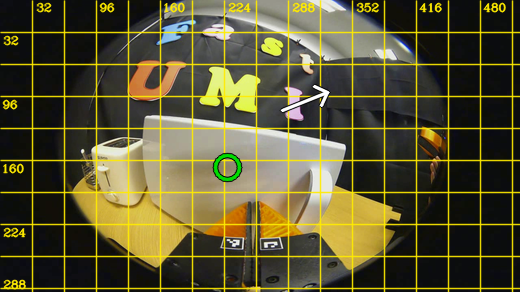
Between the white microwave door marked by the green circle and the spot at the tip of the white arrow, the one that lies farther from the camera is the spot at the tip of the white arrow.
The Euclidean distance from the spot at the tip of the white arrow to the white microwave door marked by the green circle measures 132.2 centimetres.
